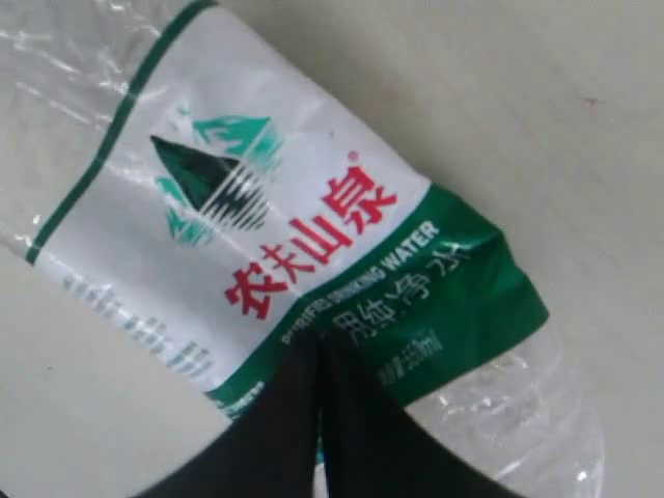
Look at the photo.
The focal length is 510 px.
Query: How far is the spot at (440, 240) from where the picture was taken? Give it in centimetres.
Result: It's about 9.8 cm away.
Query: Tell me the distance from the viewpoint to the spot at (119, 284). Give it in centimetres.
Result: It's 11.1 cm away.
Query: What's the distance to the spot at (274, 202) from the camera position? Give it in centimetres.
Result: Its depth is about 10.1 cm.
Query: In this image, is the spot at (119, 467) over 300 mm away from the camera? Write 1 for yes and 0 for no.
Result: 0
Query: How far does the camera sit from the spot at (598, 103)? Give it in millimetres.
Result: The depth is 89 mm.
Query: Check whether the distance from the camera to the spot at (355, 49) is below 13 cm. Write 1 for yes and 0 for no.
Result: 1
